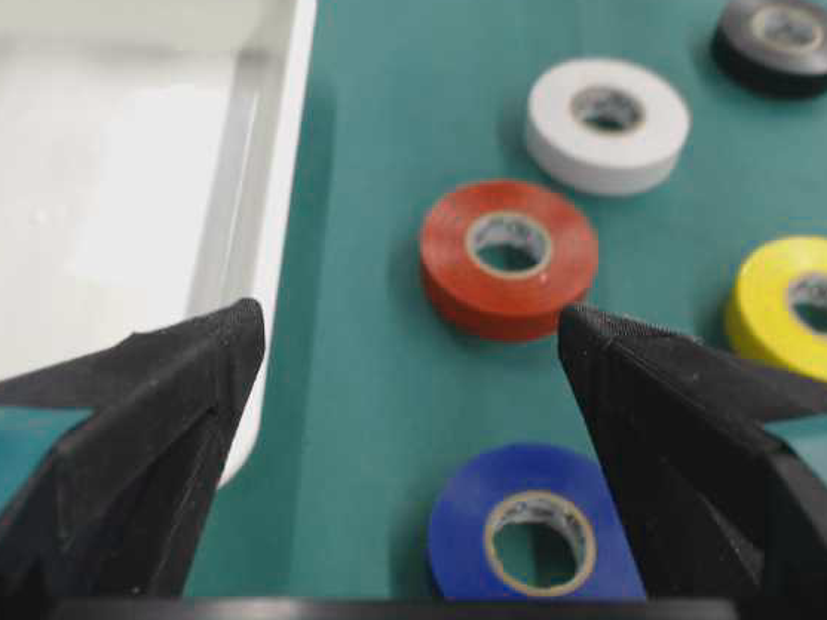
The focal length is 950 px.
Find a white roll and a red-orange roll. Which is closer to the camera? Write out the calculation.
White roll: pixel (608, 123), depth ≈ 47.2 cm
Red-orange roll: pixel (495, 303), depth ≈ 37.5 cm
Depths: 37.5 < 47.2
Answer: red-orange roll
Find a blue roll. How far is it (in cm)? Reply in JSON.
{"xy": [551, 487], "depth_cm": 32.5}
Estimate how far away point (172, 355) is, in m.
0.128
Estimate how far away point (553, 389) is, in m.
0.373
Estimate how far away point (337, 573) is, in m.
0.321
